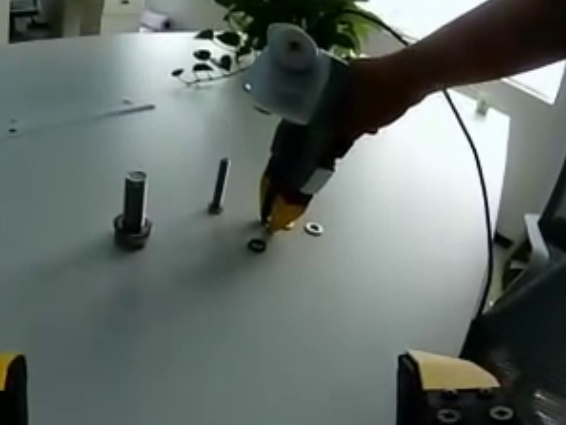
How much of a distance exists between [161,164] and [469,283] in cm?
41.0

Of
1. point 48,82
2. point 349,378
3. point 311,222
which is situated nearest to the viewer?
point 349,378

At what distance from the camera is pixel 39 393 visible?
20.2 cm

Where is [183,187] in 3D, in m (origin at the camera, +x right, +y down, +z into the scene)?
(-0.114, -0.028, 0.454)

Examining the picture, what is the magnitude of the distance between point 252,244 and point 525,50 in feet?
1.033

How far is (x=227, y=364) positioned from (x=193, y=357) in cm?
2.5

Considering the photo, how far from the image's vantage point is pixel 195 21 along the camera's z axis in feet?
10.420

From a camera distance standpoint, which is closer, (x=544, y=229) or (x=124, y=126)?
(x=124, y=126)

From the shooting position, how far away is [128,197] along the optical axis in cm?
32.3

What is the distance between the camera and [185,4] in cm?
317.6

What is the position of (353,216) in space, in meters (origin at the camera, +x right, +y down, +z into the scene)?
(0.090, 0.005, 0.506)

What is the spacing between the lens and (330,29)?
87.7 cm

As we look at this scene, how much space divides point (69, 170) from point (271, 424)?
0.355 meters

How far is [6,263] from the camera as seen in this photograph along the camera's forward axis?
27.6cm

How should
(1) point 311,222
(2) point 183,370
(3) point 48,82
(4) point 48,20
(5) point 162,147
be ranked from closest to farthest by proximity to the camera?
(2) point 183,370 < (1) point 311,222 < (5) point 162,147 < (3) point 48,82 < (4) point 48,20

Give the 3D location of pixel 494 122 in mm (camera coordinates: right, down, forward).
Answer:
(848, -327, 1410)

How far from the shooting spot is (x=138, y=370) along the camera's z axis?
245mm

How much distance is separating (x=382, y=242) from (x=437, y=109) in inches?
39.41

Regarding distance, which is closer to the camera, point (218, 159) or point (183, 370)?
point (183, 370)

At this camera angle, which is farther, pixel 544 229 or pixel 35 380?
pixel 544 229

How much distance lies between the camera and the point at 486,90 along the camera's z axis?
205.7 cm

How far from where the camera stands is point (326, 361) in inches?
11.88

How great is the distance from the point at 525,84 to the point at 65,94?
7.546ft
